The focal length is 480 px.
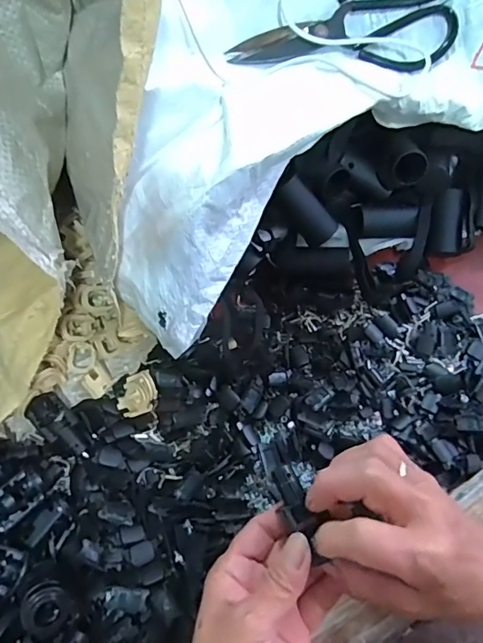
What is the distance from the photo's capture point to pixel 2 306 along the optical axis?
35.1cm

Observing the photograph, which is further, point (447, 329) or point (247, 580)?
point (447, 329)

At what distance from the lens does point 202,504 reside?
13.88 inches

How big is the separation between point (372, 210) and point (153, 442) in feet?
0.956

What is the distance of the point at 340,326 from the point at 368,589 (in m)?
0.200

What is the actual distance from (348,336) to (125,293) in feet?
0.607

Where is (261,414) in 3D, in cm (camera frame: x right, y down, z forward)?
(1.5, 7.1, 37.7)

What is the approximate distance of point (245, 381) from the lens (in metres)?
0.379

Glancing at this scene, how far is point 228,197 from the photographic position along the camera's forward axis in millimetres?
326

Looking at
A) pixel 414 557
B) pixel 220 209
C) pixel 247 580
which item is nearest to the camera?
pixel 414 557

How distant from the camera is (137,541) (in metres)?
0.339

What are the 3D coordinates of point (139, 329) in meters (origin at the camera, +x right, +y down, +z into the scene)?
(-0.079, 0.006, 0.376)

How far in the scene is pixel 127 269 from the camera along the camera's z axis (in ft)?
1.143

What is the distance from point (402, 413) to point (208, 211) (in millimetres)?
222

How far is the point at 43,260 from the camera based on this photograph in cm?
29.4

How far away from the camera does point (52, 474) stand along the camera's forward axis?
0.349 metres

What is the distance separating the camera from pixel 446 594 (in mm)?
252

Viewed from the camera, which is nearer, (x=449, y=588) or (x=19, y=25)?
(x=449, y=588)

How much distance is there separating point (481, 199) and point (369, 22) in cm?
19.4

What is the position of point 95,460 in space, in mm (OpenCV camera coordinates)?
(-105, 100, 354)

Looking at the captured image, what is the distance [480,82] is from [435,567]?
1.312 feet

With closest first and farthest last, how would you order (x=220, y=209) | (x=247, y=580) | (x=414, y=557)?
1. (x=414, y=557)
2. (x=247, y=580)
3. (x=220, y=209)

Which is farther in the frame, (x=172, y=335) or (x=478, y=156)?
(x=478, y=156)
